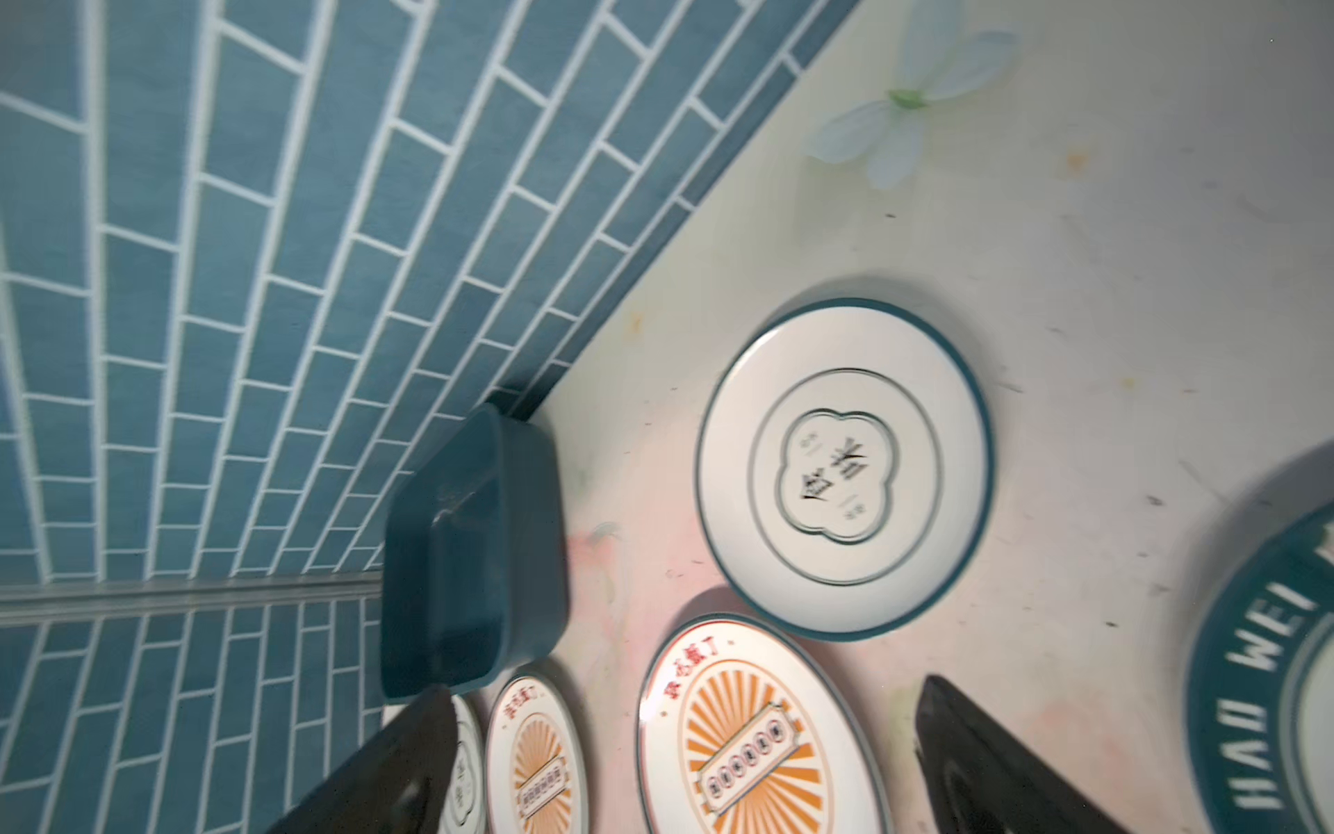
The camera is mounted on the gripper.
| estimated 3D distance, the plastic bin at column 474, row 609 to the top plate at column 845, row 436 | 505 mm |
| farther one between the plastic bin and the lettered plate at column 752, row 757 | the plastic bin |
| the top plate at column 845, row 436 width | 188 mm |
